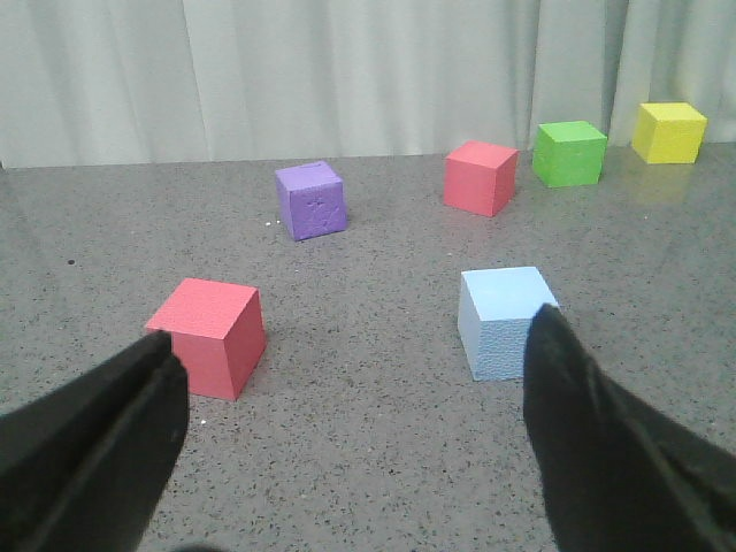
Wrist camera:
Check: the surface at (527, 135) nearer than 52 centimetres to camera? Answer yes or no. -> no
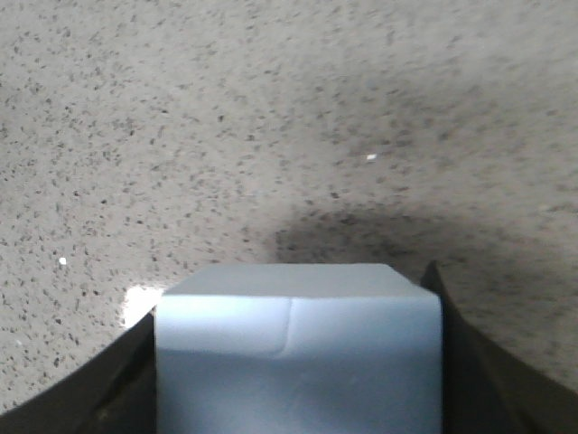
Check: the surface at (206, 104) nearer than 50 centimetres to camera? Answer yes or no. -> yes
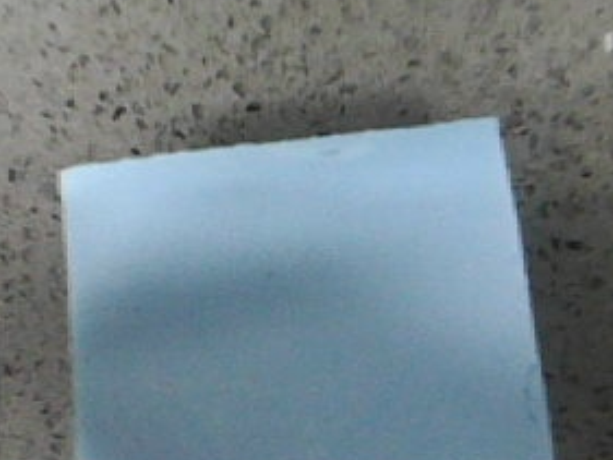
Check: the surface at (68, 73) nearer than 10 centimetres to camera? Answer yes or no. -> no
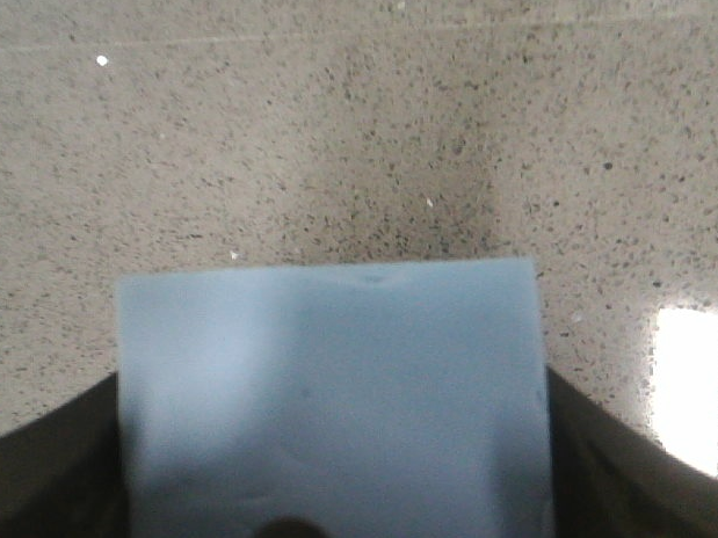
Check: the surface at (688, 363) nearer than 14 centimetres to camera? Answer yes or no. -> no
